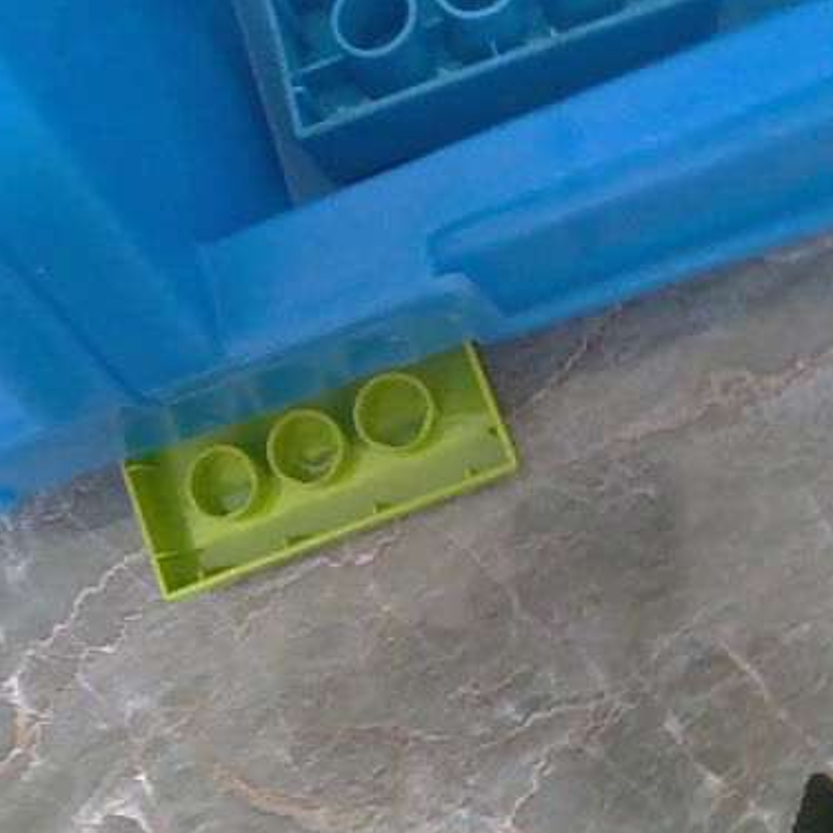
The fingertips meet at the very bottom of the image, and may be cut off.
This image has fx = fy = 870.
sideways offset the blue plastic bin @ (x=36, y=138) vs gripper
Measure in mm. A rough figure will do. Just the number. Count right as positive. -29
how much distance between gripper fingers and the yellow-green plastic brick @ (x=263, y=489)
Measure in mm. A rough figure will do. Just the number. 68
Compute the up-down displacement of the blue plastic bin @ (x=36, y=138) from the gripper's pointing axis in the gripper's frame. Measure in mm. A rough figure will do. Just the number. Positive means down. -67
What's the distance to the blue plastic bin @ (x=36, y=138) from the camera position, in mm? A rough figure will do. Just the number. 76
